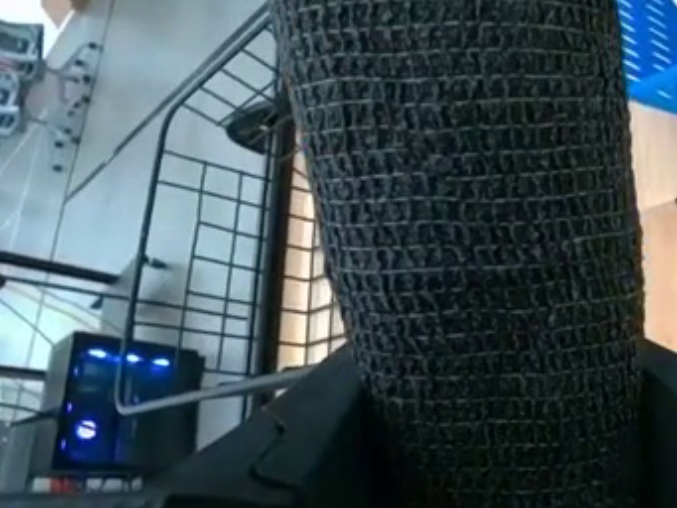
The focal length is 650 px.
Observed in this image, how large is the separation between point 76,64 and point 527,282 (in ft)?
17.791

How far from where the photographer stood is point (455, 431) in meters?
0.075

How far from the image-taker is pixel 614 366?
7.3cm

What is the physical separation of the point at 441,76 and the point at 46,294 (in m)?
3.992

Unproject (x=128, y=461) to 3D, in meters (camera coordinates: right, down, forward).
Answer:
(-0.667, 0.669, 2.213)

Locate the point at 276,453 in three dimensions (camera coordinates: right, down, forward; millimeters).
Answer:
(-6, 20, 66)

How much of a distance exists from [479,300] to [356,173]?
2.0 centimetres

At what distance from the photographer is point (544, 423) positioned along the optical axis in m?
0.072

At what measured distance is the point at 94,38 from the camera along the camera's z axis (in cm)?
518.6

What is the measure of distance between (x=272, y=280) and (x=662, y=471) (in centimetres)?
46.8

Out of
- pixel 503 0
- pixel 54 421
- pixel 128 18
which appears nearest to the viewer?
pixel 503 0

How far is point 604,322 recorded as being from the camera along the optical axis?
0.072 meters

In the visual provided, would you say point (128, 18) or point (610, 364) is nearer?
point (610, 364)

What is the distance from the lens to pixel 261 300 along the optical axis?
20.91 inches

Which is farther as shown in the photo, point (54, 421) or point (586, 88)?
point (54, 421)

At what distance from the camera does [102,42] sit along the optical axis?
16.955 ft

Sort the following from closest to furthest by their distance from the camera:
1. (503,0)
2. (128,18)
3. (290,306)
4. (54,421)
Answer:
(503,0) → (290,306) → (54,421) → (128,18)

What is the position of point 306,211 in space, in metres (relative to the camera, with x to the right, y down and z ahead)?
(-0.024, -0.035, 0.536)

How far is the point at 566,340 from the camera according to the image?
2.81 inches

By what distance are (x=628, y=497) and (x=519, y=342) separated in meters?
0.027

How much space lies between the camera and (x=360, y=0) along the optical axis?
0.067 meters

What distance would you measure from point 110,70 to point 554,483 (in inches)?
202.01

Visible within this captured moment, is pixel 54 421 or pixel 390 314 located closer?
pixel 390 314
